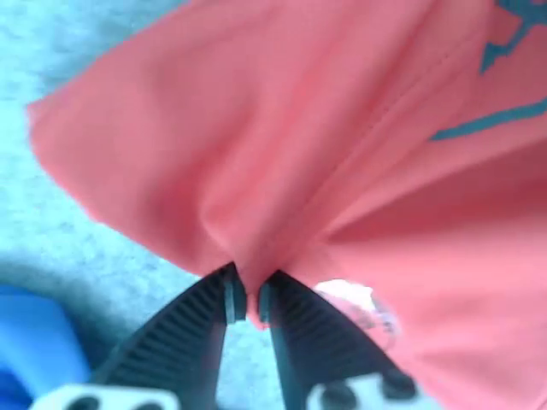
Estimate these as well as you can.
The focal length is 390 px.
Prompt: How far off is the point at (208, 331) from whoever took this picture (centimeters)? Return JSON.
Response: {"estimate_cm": 9.7}

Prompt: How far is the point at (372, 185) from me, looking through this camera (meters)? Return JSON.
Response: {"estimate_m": 0.134}

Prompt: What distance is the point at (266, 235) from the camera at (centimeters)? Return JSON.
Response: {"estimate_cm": 13.4}

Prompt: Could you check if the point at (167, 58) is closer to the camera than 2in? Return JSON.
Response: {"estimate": false}

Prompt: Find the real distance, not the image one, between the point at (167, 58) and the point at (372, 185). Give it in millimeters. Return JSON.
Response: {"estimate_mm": 79}

